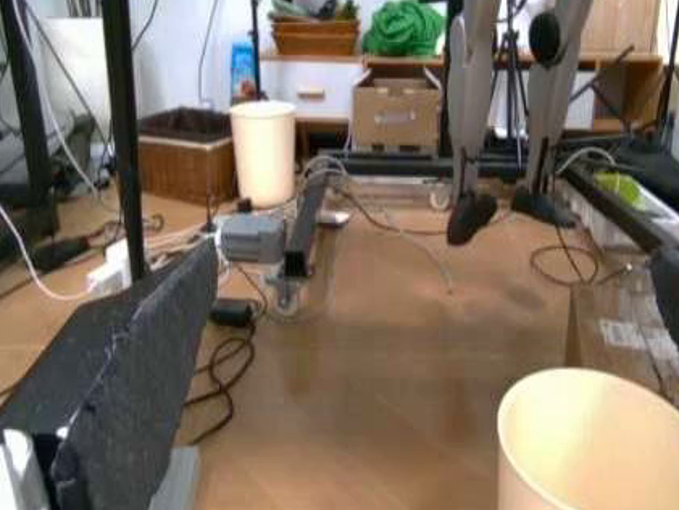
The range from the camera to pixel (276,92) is 95in.
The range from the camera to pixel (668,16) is 87in.
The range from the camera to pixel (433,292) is 57in.
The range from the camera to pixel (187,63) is 107in.
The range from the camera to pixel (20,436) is 3in.
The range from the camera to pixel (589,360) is 30in.
